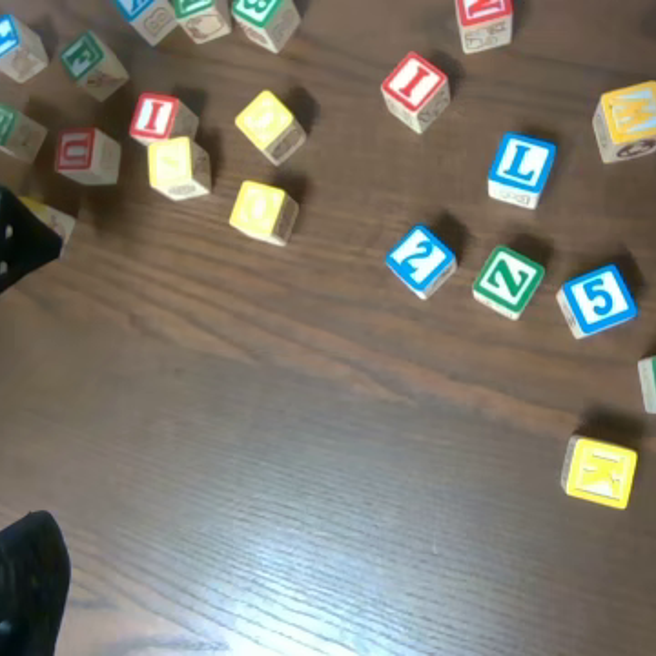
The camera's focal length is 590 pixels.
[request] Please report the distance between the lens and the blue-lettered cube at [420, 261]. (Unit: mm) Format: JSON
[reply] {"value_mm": 338}
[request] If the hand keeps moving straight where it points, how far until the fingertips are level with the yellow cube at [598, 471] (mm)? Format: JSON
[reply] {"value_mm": 174}
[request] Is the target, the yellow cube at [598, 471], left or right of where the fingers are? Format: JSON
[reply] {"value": "right"}
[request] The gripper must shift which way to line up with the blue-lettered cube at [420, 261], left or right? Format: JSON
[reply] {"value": "right"}
